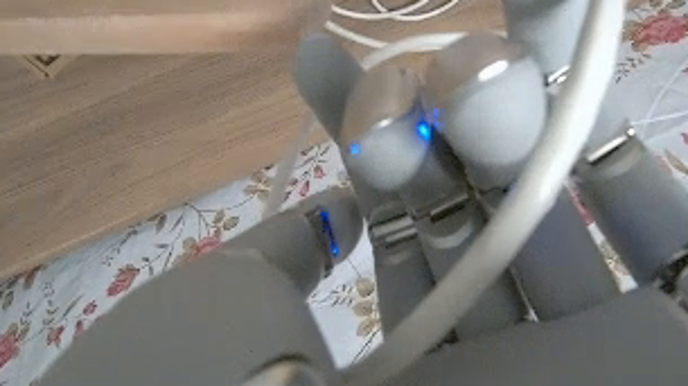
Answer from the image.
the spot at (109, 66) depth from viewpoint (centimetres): 53.8
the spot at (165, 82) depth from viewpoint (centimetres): 56.0
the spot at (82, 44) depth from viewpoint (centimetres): 18.3
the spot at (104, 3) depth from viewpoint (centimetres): 18.0
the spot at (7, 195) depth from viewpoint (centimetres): 63.3
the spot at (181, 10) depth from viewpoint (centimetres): 16.8
